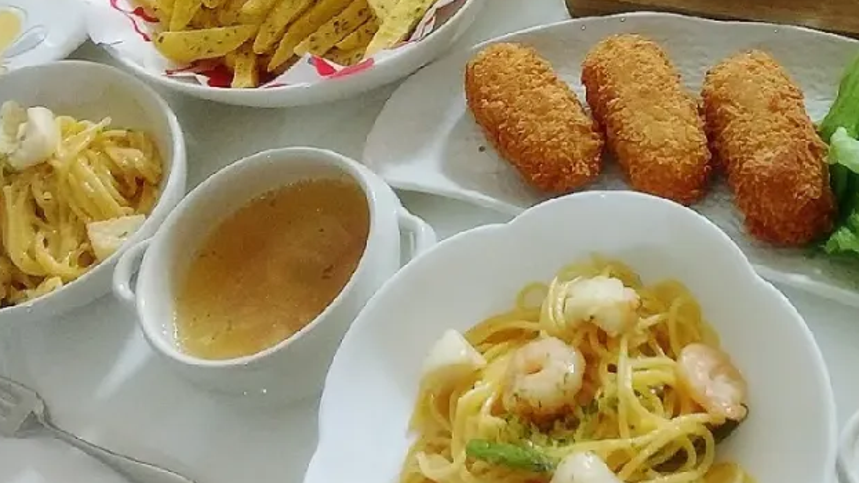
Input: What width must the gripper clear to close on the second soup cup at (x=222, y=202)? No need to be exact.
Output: 11 cm
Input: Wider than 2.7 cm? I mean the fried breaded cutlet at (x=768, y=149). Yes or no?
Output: Yes
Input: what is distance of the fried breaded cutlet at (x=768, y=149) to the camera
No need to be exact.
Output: 62 cm
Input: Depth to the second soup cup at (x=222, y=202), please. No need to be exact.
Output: 62 cm
